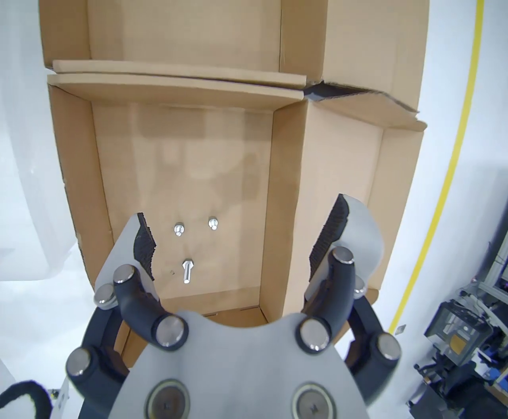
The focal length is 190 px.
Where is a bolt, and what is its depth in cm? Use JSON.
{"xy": [187, 264], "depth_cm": 26.3}
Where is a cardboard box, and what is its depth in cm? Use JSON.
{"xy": [179, 118], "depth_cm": 21.5}
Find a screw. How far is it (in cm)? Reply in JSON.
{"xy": [179, 229], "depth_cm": 24.3}
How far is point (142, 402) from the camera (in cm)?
4.4
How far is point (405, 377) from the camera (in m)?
2.304
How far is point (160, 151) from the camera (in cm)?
22.1
